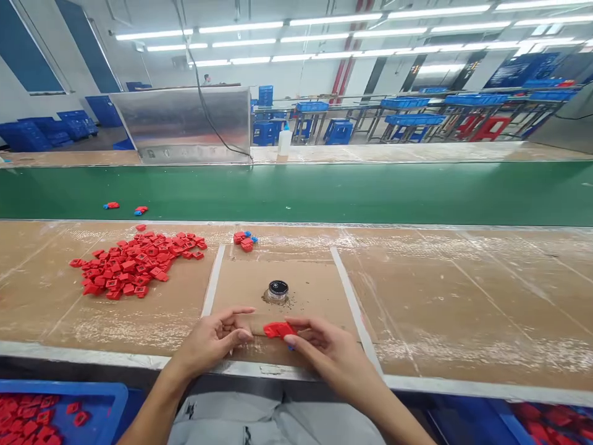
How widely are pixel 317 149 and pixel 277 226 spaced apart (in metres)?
0.982

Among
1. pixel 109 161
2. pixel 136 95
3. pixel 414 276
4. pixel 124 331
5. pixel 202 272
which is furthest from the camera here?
pixel 109 161

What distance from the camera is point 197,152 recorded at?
91.8 centimetres

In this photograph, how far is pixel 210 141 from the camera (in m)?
0.886

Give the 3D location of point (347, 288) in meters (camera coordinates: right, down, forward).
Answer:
(0.093, 0.173, 0.437)

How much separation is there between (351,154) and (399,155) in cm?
25.1

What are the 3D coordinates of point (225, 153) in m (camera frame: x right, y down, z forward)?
(-0.356, -0.463, 0.952)

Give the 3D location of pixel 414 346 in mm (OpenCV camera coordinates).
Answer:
(172, 256, 370)

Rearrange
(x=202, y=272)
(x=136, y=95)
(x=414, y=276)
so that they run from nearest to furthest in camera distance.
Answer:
(x=202, y=272)
(x=414, y=276)
(x=136, y=95)

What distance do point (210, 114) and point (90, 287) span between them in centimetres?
94.5

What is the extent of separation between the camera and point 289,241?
525 millimetres

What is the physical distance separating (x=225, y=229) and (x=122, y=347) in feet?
1.249

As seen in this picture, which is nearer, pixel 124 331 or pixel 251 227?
pixel 124 331

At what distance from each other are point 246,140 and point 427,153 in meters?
0.987

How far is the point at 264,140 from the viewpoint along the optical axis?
11.755ft

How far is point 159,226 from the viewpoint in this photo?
1.633 ft

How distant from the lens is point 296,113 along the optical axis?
3455 millimetres

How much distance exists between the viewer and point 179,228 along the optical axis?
50.2 centimetres

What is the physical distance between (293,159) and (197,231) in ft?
2.840

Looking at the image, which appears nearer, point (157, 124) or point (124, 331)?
point (124, 331)

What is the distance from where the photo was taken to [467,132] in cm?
507.9

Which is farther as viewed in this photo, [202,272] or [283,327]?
[202,272]

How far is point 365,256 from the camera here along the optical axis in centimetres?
53.0
